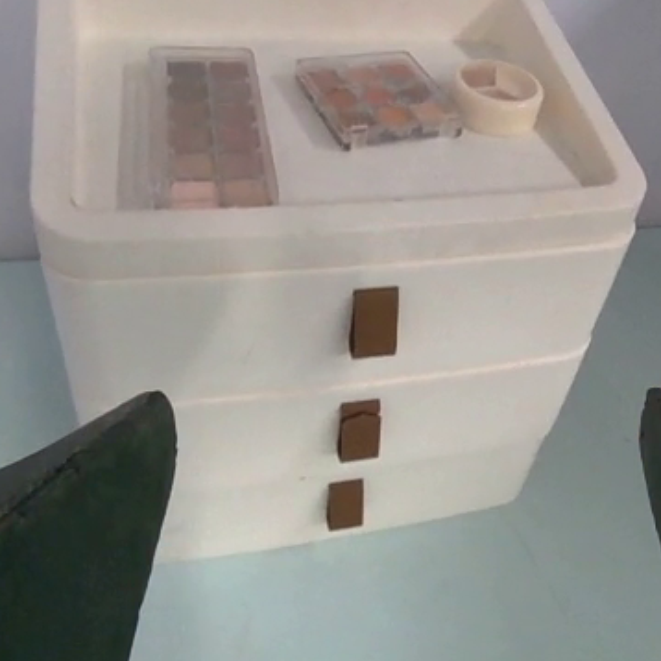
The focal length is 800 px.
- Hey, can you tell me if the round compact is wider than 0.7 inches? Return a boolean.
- true
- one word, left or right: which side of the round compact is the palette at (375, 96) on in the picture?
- left
